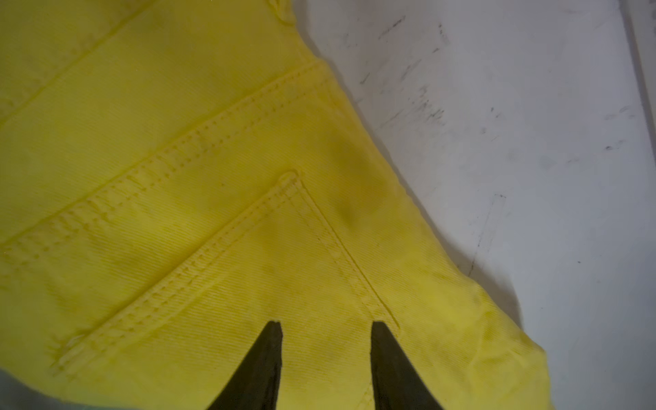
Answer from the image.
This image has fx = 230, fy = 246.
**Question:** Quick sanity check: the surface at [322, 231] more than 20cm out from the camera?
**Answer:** No.

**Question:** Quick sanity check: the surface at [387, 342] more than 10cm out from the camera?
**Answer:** No.

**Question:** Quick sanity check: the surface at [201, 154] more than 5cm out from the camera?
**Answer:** Yes.

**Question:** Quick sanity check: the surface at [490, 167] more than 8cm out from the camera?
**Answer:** Yes.

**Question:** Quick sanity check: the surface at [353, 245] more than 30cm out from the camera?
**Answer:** No.

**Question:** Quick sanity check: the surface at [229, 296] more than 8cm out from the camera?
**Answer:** Yes.

